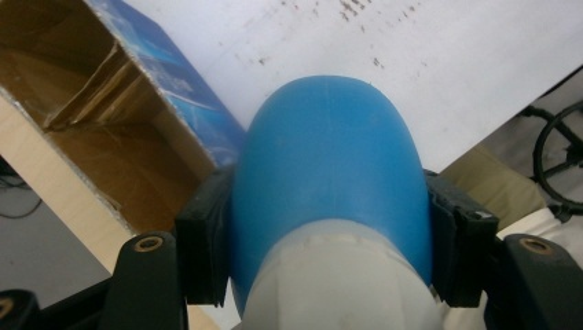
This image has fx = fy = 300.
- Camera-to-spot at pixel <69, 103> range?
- The estimated depth of the spot at pixel <69, 103> from the camera is 0.243 meters.
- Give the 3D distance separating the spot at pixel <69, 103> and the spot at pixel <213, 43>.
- The Euclidean distance from the spot at pixel <69, 103> to the spot at pixel <213, 43> measures 0.195 meters.
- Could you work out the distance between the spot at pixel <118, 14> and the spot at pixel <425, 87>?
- distance from the spot at pixel <118, 14> to the spot at pixel <425, 87> is roughly 0.344 meters
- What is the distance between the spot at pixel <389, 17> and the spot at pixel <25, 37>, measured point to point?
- A straight line from the spot at pixel <389, 17> to the spot at pixel <25, 37> would be 0.386 meters long.
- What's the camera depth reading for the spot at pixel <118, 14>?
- Along the camera's viewing axis, the spot at pixel <118, 14> is 0.265 meters out.
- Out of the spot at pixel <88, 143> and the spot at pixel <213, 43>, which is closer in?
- Between the spot at pixel <88, 143> and the spot at pixel <213, 43>, the one closer to the camera is the spot at pixel <88, 143>.
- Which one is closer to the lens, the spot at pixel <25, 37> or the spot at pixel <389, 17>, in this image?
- Checking the spot at pixel <25, 37> against the spot at pixel <389, 17>, the one with less depth is the spot at pixel <25, 37>.
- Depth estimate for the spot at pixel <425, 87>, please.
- The spot at pixel <425, 87> lies at roughly 0.375 meters from the camera.
